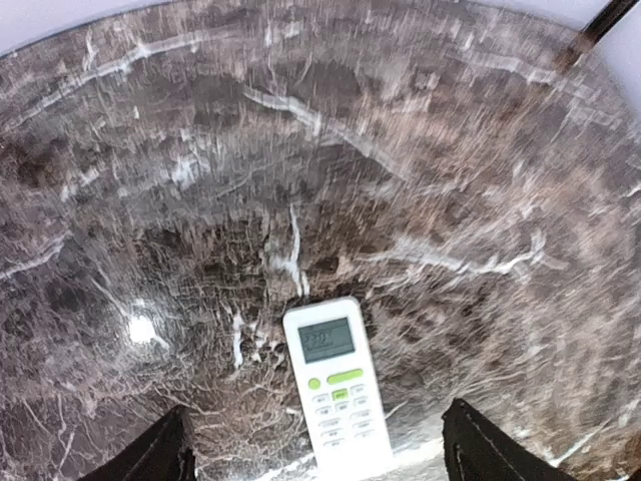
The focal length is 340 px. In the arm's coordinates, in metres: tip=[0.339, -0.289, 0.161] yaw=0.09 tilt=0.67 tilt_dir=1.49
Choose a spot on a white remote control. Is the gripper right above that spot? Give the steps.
White remote control: pixel (326, 336)
Spot straight below the gripper: (292, 367)
Gap right in the image ≈ 0.024 m
Gap up in the image ≈ 0.022 m
Image right, in the arm's axes = (cos(yaw), sin(yaw)) = (cos(0.09), sin(0.09)) = (0.996, 0.090)
Image up, in the arm's axes = (-sin(yaw), cos(yaw)) = (-0.090, 0.996)
Move = gap right * image right + gap up * image up = 0.024 * (0.996, 0.090) + 0.022 * (-0.090, 0.996) = (0.022, 0.024) m
Target = tip + move = (0.339, -0.289) + (0.022, 0.024) = (0.361, -0.265) m
Length of the move = sqrt(0.022^2 + 0.024^2) = 0.033 m
Lined up (within 0.02 m)? 0.033 >= 0.02, so no
